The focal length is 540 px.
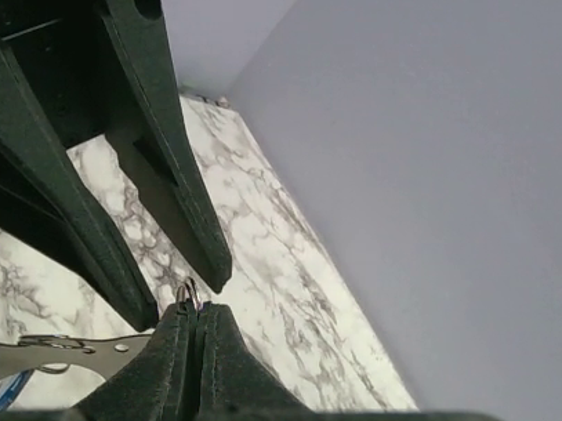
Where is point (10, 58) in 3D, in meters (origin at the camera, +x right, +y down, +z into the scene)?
(-0.066, -0.037, 0.129)

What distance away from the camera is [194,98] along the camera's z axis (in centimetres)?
94.0

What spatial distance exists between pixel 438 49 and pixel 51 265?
0.573m

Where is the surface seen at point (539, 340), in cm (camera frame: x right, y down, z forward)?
(30.3, 15.4, 65.7)

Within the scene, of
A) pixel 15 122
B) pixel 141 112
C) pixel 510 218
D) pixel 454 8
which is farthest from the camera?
pixel 454 8

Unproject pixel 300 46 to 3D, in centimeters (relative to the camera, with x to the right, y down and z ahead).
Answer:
(3.0, -27.0, 91.9)

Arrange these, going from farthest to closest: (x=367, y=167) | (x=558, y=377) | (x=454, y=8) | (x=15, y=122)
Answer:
(x=367, y=167), (x=454, y=8), (x=558, y=377), (x=15, y=122)

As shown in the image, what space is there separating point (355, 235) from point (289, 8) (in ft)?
1.323

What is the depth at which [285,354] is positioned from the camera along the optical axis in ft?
2.036

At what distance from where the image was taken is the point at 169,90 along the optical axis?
0.493 ft

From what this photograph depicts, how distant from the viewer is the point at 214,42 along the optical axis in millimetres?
910

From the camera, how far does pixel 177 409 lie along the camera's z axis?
75 millimetres

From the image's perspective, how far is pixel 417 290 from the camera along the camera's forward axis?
2.490 feet

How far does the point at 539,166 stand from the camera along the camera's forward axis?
67.3 cm

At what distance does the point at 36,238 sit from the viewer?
0.534 feet

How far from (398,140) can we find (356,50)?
0.160m

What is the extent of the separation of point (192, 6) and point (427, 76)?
0.363m

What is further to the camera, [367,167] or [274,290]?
[367,167]

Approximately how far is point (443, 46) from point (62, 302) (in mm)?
588

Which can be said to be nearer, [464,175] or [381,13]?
[464,175]

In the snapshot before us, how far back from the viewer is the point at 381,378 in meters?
0.716

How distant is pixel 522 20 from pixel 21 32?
68.0 cm

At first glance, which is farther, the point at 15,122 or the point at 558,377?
the point at 558,377
